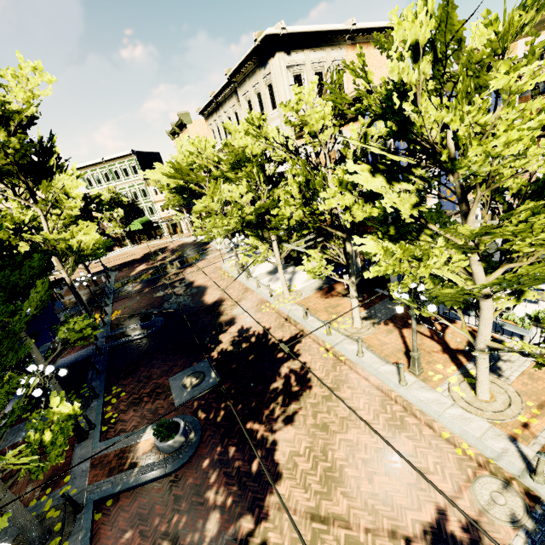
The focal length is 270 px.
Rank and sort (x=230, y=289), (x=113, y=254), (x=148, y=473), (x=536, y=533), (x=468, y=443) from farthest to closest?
(x=113, y=254) > (x=230, y=289) > (x=148, y=473) > (x=468, y=443) > (x=536, y=533)

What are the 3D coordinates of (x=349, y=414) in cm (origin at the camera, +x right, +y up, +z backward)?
(259, -476, -916)

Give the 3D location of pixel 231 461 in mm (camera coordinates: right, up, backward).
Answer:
(-1306, -5992, -8617)

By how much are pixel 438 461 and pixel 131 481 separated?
30.1 feet

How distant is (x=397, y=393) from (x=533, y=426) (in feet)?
11.3

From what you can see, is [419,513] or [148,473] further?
[148,473]

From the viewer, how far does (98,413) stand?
11773 mm

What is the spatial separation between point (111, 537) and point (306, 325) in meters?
10.1

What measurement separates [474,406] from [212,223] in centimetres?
1872

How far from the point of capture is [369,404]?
367 inches

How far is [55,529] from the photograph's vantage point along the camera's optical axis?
25.8 ft

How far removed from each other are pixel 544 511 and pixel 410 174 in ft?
26.3

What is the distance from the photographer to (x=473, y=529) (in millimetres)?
5973

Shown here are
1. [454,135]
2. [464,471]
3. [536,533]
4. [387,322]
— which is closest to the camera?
[454,135]

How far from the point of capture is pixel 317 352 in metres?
12.3

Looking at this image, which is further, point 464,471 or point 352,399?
point 352,399

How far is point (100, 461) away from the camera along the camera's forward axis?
9633 mm

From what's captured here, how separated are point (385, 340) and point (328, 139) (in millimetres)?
8451

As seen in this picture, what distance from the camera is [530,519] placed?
5.90 meters

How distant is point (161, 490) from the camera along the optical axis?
830cm

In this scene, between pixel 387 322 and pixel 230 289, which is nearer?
pixel 387 322

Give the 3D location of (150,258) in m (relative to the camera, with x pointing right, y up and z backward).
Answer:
(-16.48, 1.89, -36.75)

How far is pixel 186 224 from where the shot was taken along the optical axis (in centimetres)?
4653
